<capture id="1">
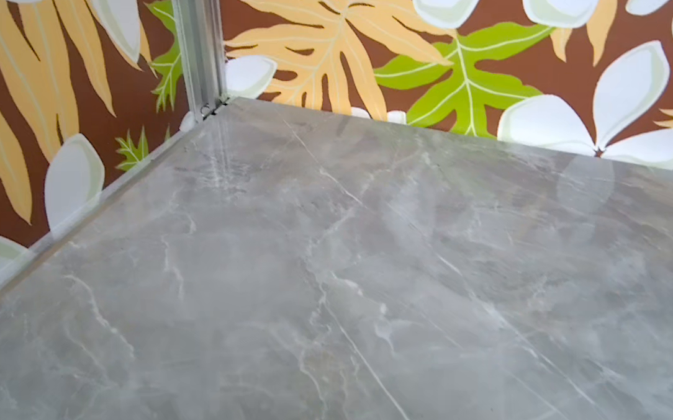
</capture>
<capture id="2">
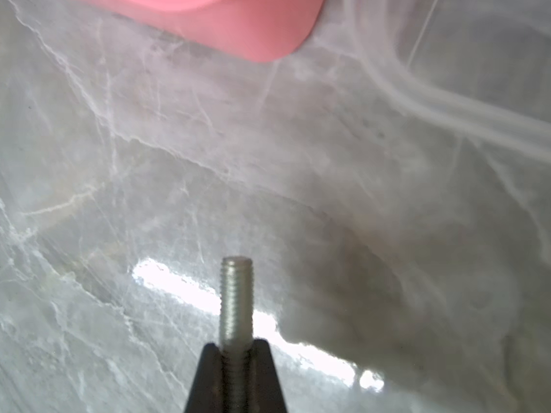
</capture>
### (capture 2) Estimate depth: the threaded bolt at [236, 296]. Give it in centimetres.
9.6 cm

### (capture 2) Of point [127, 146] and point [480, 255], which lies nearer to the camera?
point [480, 255]

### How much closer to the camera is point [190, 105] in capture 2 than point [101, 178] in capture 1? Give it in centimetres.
27.3 cm

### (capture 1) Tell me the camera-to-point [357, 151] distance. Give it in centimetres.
41.9 cm

